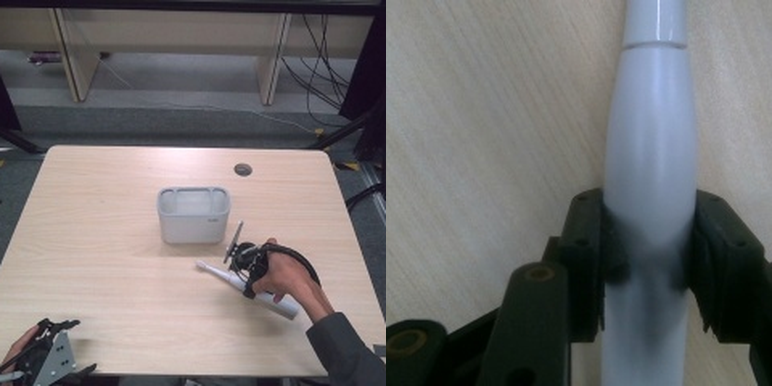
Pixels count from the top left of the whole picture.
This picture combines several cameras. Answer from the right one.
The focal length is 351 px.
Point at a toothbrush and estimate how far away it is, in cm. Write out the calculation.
Location: (650, 161)
Edges: (603, 191), (695, 195)
Size in pixels = sqrt((695 - 603)^2 + (195 - 191)^2) = 92 px
True size: about 2.2 cm
Depth = focal length * true size / size in pixels = 351 * 2.2 / 92 = 8.4 cm
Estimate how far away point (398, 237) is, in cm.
11.5
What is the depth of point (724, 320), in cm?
7.2
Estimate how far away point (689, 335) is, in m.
0.126
